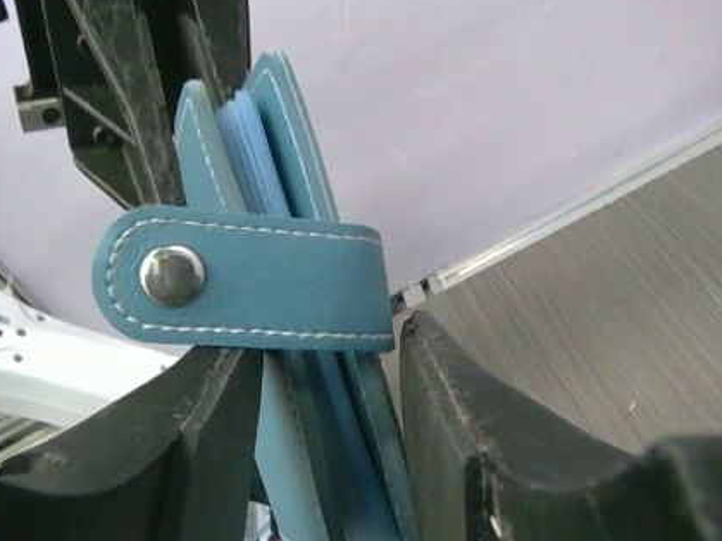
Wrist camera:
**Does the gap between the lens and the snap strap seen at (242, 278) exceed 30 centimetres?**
no

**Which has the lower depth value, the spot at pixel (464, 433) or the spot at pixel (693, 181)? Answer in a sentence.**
The nearer one is the spot at pixel (464, 433).

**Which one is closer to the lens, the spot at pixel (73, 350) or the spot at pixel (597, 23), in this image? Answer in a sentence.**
The spot at pixel (73, 350) is nearer.

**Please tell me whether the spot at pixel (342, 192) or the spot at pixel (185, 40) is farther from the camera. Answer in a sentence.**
The spot at pixel (342, 192) is further away.

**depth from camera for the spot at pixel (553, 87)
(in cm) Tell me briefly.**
About 73.3 centimetres.

